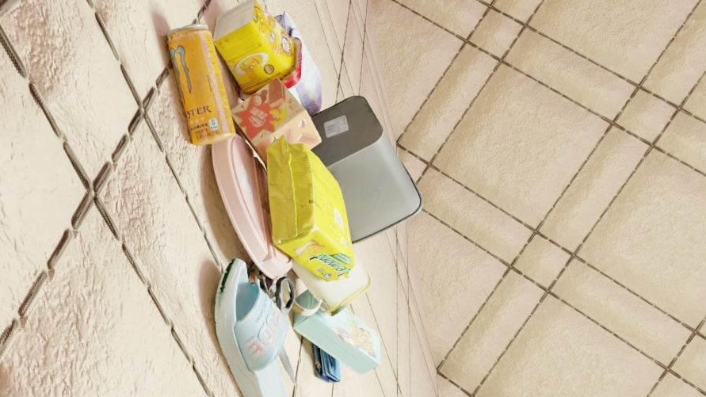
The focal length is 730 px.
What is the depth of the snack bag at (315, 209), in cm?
111.1
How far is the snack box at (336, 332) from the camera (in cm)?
127.1
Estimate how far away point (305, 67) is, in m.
1.375
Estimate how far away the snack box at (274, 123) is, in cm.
111.3
